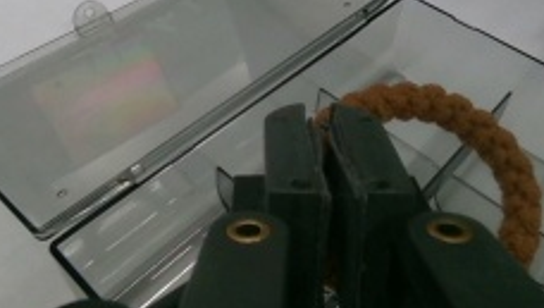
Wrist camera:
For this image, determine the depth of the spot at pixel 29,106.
231 mm
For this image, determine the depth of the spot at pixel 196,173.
182 mm
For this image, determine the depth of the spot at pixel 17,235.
192 mm
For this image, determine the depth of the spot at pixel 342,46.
212 mm
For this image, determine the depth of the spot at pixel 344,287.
85 mm
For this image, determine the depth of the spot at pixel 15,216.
196 mm
